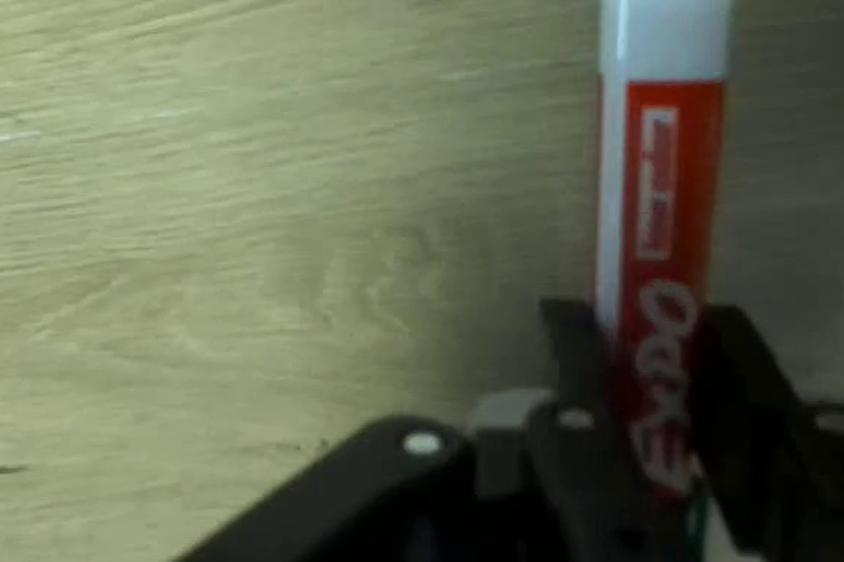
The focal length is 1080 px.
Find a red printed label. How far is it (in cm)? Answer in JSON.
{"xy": [670, 182], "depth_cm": 15.0}
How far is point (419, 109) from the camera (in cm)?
25.4
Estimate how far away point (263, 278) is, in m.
0.283
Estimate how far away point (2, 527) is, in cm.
34.3
